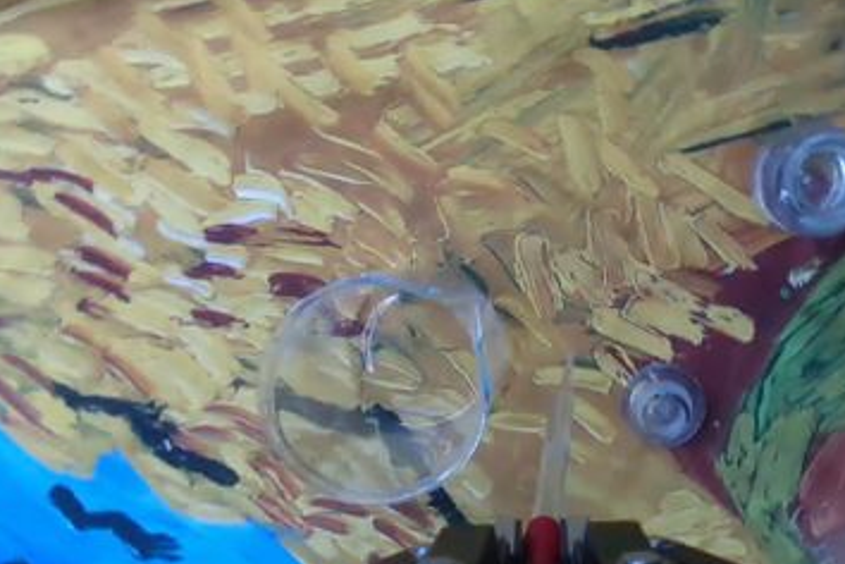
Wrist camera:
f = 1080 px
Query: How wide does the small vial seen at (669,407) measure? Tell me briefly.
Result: 3.8cm, roughly.
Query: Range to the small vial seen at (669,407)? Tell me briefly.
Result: 48.5cm from the camera.
